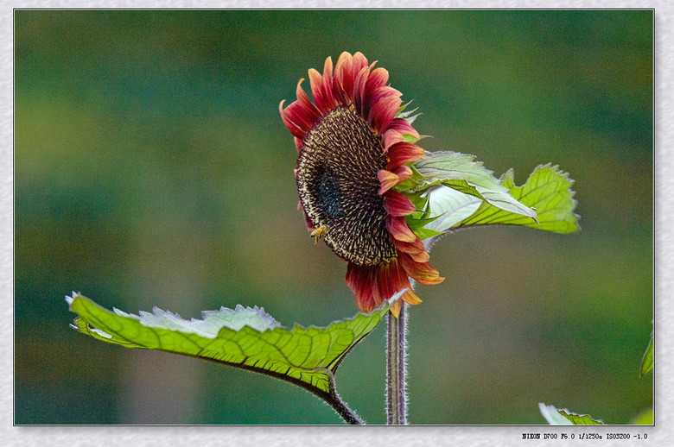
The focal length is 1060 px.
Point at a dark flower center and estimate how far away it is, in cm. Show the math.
Pixel: (346, 187)
Edge pixels: (328, 111), (363, 265)
Size in the image = √((363 − 328)² + (265 − 111)²) = 158 px
Physical size ≈ 9.8 cm
Distance = focal length × physical size ÷ size in the image = 1060 × 9.8 ÷ 158 = 65.7 cm
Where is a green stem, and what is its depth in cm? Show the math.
Pixel: (397, 368)
Edge pixels: (396, 424), (403, 303)
Size in the image = √((403 − 396)² + (424 − 303)²) = 121 px
Physical size ≈ 7.3 cm
Distance = focal length × physical size ÷ size in the image = 1060 × 7.3 ÷ 121 = 64.0 cm
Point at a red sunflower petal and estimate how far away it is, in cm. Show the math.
Pixel: (327, 84)
Edge pixels: (327, 58), (328, 110)
Size in the image = √((328 − 327)² + (110 − 58)²) = 52 px
Physical size ≈ 3.2 cm
Distance = focal length × physical size ÷ size in the image = 1060 × 3.2 ÷ 52 = 65.2 cm
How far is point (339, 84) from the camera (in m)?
0.661
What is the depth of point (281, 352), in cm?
58.7
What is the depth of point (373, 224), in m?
0.645
